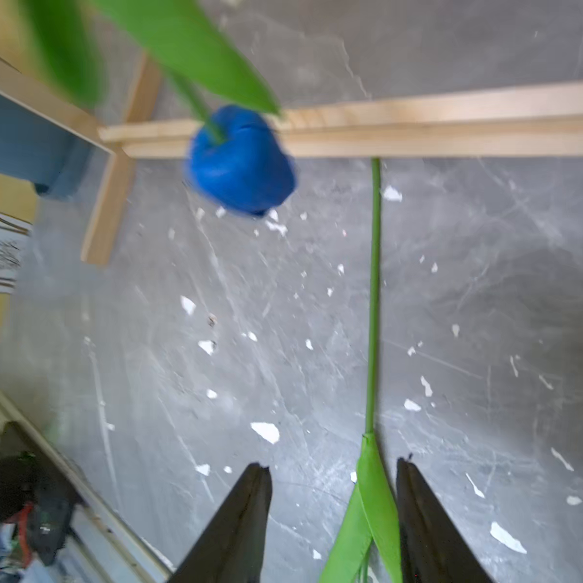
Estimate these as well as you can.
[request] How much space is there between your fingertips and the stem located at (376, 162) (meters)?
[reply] 0.202 metres
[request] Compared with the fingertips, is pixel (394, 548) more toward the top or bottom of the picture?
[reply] bottom
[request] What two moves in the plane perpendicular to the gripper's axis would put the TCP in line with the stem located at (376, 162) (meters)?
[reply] 0.036 metres to the right and 0.060 metres up
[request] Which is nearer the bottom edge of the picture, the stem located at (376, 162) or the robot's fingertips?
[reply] the robot's fingertips
